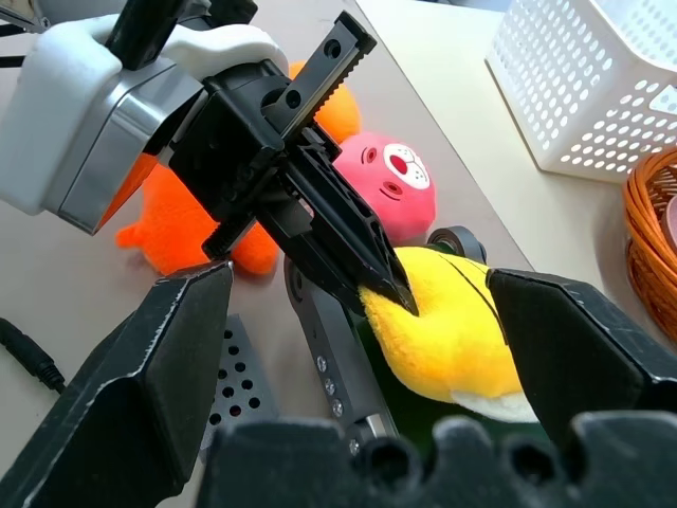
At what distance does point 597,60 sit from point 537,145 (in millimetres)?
96

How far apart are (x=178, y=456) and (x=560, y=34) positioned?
468 mm

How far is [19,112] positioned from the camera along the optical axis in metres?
0.097

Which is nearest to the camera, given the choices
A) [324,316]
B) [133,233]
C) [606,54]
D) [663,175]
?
[324,316]

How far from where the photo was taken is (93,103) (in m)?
0.096

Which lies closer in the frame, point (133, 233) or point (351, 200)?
point (351, 200)

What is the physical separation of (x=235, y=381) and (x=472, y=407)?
0.384 ft

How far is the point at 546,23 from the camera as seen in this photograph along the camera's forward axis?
411mm

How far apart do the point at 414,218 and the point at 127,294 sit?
195 millimetres

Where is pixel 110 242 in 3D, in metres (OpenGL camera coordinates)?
(-0.137, 0.006, -0.256)

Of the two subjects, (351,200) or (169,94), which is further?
(351,200)

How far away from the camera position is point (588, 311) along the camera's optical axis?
2.71 inches

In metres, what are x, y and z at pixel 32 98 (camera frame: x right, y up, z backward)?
(-0.069, 0.035, -0.096)

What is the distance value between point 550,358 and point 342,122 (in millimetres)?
297

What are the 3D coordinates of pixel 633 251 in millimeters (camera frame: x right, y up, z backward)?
(265, 1, -364)

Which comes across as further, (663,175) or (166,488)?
(663,175)

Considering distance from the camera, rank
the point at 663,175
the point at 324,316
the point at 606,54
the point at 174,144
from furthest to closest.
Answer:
the point at 663,175 → the point at 606,54 → the point at 324,316 → the point at 174,144

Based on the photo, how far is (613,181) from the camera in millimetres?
459

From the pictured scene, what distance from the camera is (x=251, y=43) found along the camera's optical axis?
0.460 feet

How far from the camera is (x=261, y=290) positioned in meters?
0.266

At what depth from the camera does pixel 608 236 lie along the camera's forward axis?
0.399m

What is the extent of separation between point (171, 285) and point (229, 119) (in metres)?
0.073

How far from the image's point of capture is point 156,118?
103 mm
